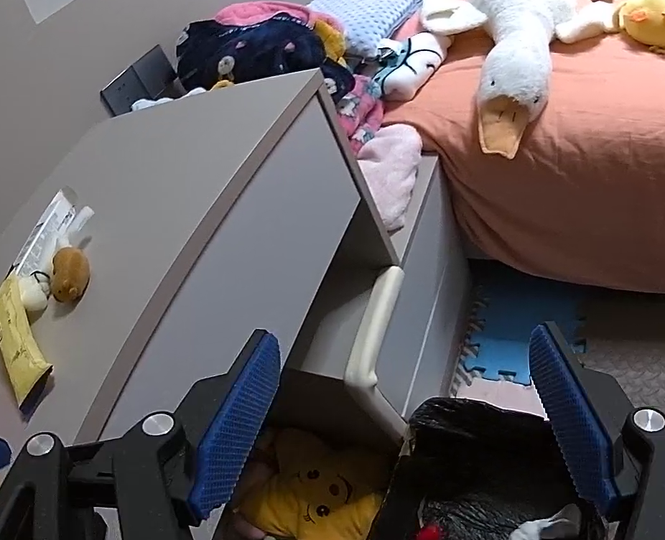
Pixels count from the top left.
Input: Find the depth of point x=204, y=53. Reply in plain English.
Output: From where the picture was taken, point x=204, y=53 is about 27.8 in away.
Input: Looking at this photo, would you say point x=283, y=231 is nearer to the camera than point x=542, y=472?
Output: yes
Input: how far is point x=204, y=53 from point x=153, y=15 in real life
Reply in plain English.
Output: In the real scene, point x=153, y=15 and point x=204, y=53 are separated by 7.1 in, point to point.
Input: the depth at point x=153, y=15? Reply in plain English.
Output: The camera sees point x=153, y=15 at a depth of 28.7 in.
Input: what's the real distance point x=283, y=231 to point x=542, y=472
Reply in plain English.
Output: The Euclidean distance from point x=283, y=231 to point x=542, y=472 measures 26.4 in.
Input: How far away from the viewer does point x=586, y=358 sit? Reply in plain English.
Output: The picture puts point x=586, y=358 at a depth of 32.5 in.
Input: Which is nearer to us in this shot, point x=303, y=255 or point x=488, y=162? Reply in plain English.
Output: Between point x=303, y=255 and point x=488, y=162, the lens is nearest to point x=303, y=255.
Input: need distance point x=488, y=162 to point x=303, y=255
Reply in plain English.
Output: A straight line from point x=488, y=162 to point x=303, y=255 would be 18.0 in long.
